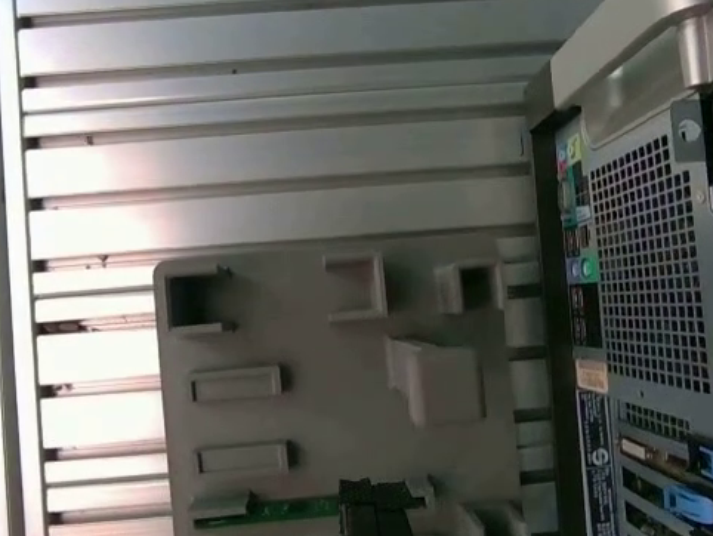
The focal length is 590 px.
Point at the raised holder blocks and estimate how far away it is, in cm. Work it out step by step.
Position in the image: (437, 379)
Endpoints: (431, 344), (438, 424)
Apparent size = √((438 - 431)² + (424 - 344)²) = 80 px
Actual size ≈ 3.1 cm
Depth = focal length × actual size / apparent size = 590 × 3.1 / 80 = 22.9 cm
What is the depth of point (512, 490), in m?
0.367
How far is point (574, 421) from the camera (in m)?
0.359
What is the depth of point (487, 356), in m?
0.370
